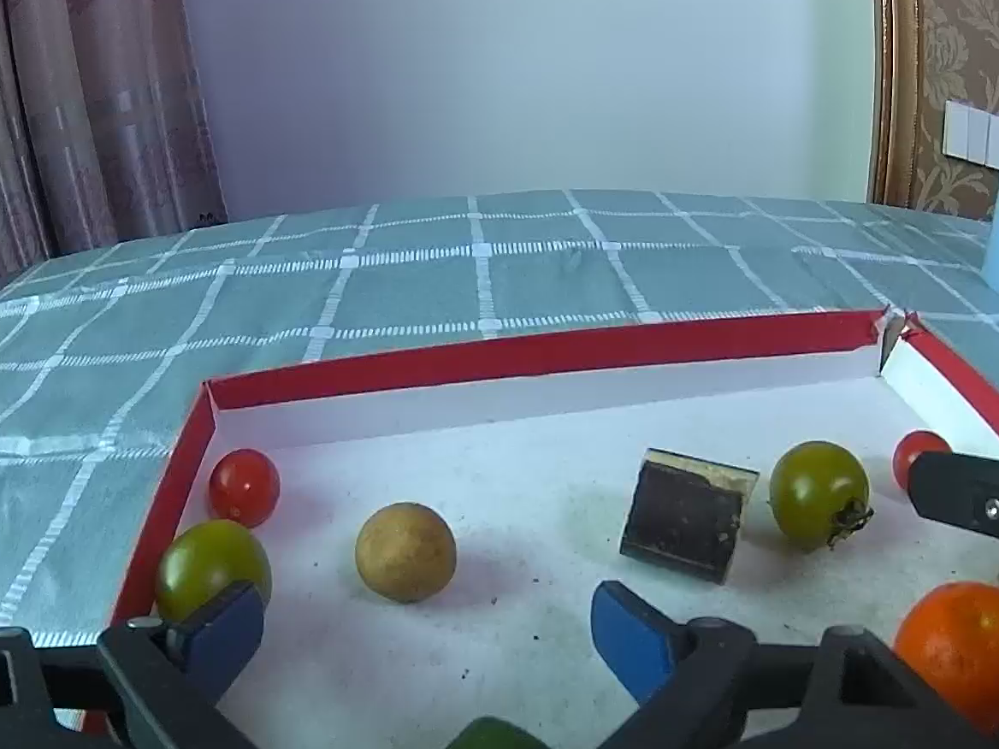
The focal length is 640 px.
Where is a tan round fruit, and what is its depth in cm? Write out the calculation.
Location: (404, 548)
Opposite edges: (355, 553), (456, 553)
Span in pixels = 456 - 355 = 101 px
Real span ~ 2.9 cm
Distance from the camera = focal length * real span / span in pixels = 640 * 2.9 / 101 = 18.4 cm
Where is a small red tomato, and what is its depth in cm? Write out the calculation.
Location: (243, 486)
Opposite edges: (211, 475), (277, 497)
Span in pixels = sqrt((277 - 211)**2 + (497 - 475)**2) = 70 px
Real span ~ 2.5 cm
Distance from the camera = focal length * real span / span in pixels = 640 * 2.5 / 70 = 22.9 cm
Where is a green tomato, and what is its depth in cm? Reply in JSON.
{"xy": [215, 556], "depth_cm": 15.8}
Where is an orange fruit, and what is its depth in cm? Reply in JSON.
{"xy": [960, 636], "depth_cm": 11.6}
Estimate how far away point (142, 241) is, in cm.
59.4
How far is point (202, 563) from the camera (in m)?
0.156
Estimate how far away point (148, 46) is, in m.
1.004
